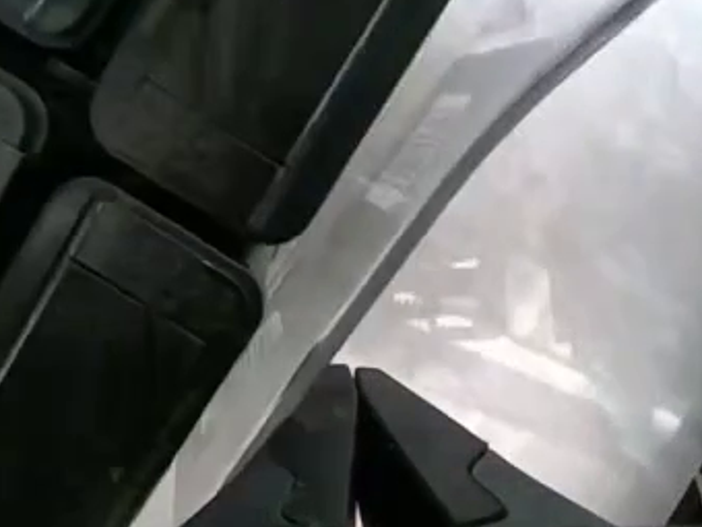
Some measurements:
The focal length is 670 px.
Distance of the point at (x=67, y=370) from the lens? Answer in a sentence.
That's 0.076 m.

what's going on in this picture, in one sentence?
a close-up from a gripper camera, with the dark gripper fingers at the bottom, some black rounded-corner shapes on the left and a pale, shiny grey surface on the right.

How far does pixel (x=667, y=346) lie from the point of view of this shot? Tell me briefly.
Somewhere near 0.181 m.

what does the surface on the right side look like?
pale grey, shiny and blurry

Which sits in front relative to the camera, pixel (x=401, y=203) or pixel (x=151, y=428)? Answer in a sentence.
Pixel (x=151, y=428) is nearer.

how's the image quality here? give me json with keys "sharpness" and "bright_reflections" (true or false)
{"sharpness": "soft and a bit blurry", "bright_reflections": true}

